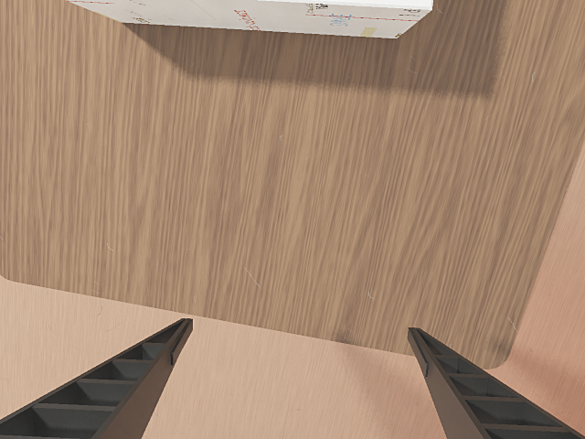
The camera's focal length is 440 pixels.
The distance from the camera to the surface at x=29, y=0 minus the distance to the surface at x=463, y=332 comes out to -1.3 in.
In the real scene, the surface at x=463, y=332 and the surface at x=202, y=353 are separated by 6.2 in, point to point.
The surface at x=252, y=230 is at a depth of 9.8 in.
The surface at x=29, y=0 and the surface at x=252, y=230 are 6.5 in apart.
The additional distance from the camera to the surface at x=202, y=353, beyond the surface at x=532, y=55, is 2.2 in.
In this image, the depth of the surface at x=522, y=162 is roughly 9.1 in.
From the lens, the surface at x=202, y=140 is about 9.4 in away.
